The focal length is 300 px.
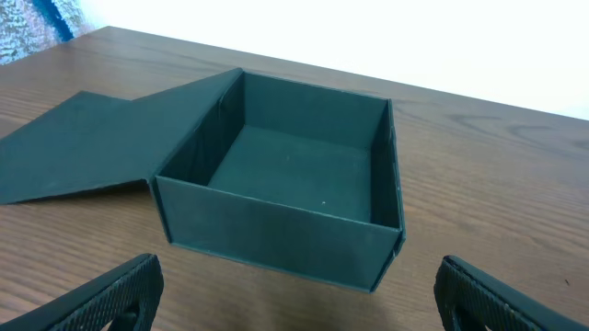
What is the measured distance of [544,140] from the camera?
0.481 m

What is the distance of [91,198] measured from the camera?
0.287 m

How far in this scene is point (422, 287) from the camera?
0.840 ft

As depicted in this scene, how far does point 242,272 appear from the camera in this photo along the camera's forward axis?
24.8 centimetres

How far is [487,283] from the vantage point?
0.073 metres

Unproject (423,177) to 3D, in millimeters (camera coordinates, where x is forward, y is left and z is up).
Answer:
(371, -157, -14)

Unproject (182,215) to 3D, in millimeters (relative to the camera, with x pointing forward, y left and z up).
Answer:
(231, 89, -38)

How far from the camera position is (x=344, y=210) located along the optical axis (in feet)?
1.025

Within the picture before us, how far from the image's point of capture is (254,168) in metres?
0.345

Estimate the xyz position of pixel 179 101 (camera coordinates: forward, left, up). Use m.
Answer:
(0.327, 0.128, 0.071)

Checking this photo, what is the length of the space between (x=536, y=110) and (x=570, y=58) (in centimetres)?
9.7

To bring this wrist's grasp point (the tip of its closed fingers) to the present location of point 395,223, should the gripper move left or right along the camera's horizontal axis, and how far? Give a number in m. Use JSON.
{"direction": "right", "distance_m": 0.070}

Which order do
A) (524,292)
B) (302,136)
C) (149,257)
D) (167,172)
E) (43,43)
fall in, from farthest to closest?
(43,43) → (302,136) → (524,292) → (167,172) → (149,257)

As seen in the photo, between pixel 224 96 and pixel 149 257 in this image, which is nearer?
pixel 149 257

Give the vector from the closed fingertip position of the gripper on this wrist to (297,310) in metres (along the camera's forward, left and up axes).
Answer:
(0.134, -0.001, -0.077)

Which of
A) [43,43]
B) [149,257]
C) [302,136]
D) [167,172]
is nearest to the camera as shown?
[149,257]

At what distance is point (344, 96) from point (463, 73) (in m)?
0.355

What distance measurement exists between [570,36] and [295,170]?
53.5cm

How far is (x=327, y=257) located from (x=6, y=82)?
20.25 inches

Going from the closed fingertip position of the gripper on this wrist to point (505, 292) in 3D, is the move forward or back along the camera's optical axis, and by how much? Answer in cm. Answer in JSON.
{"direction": "back", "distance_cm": 2.7}

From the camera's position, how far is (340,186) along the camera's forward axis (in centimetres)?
33.8

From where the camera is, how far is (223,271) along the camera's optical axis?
24.7 centimetres

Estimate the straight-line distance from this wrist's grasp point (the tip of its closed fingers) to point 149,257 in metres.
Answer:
0.044

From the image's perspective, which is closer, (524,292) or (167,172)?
(167,172)

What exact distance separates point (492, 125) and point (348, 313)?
0.431 m

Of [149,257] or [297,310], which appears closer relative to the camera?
[149,257]

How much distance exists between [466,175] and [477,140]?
0.103m
